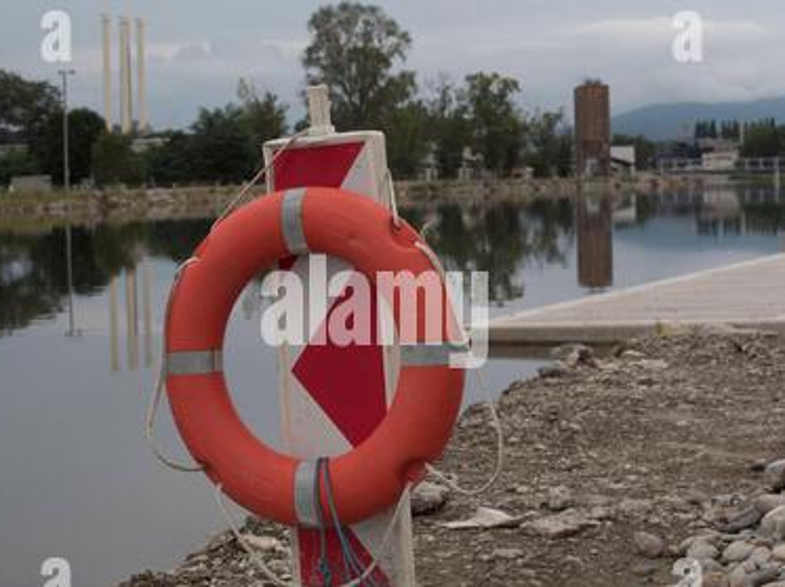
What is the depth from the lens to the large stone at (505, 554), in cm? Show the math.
Opposite edges: (490, 553), (524, 553)
Physical size parallel to the image plane ≈ 9.3 cm
Size in pixels = 524 - 490 = 34 px
Focal length ≈ 1570 px
Depth = focal length × physical size / size in pixels = 1570 × 9.3 / 34 = 429.4 cm
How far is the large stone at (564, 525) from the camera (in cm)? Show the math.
Opposite edges: (520, 527), (598, 521)
Physical size parallel to the image plane ≈ 22.5 cm
Size in pixels = √((598 - 520)² + (527 - 521)²) = 78 px
Depth = focal length × physical size / size in pixels = 1570 × 22.5 / 78 = 452.9 cm
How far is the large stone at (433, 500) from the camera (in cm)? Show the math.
Opposite edges: (410, 498), (450, 498)
Physical size parallel to the image plane ≈ 12.4 cm
Size in pixels = 450 - 410 = 40 px
Depth = focal length × physical size / size in pixels = 1570 × 12.4 / 40 = 486.7 cm
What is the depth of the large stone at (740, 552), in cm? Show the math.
Opposite edges: (722, 552), (754, 549)
Physical size parallel to the image plane ≈ 8.1 cm
Size in pixels = √((754 - 722)² + (552 - 549)²) = 32 px
Depth = focal length × physical size / size in pixels = 1570 × 8.1 / 32 = 397.4 cm
